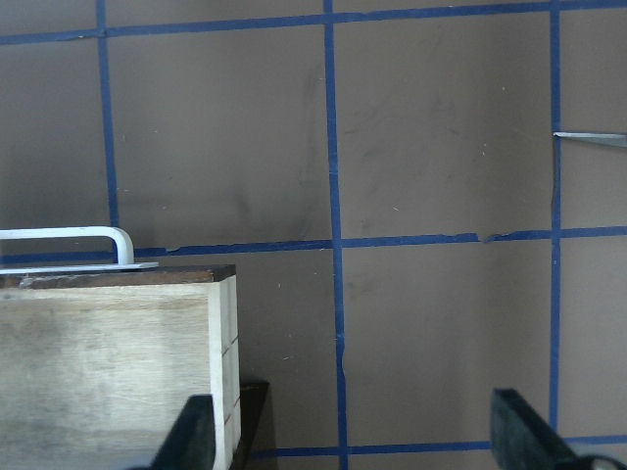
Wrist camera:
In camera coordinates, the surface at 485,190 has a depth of 491 mm.
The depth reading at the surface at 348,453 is 522 mm.
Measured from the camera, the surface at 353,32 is 478 mm away.
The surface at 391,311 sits 506 mm from the camera.
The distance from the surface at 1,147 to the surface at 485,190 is 530 mm.
